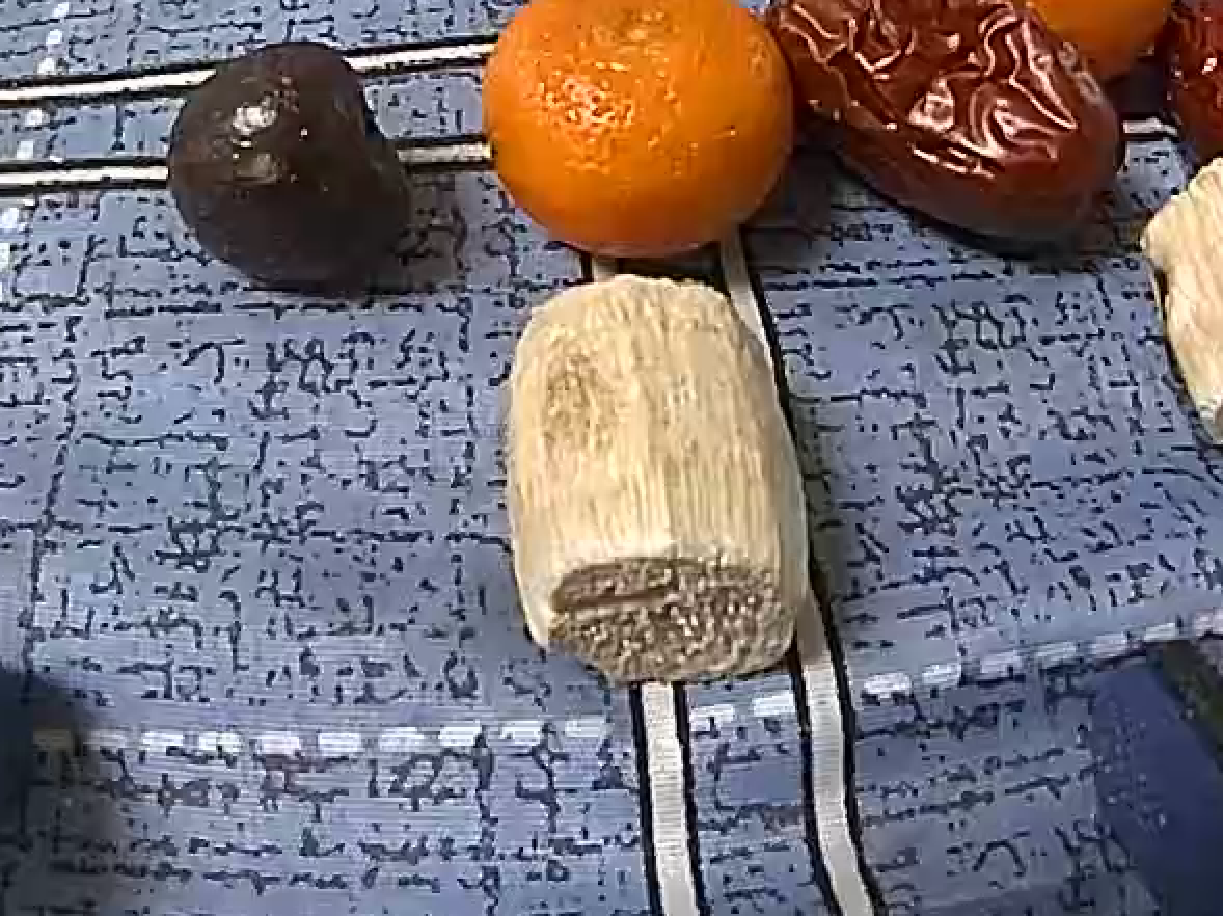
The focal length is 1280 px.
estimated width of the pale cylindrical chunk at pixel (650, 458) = 24 mm
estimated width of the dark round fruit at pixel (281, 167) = 22 mm
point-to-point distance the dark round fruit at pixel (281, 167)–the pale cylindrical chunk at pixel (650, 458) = 52 mm
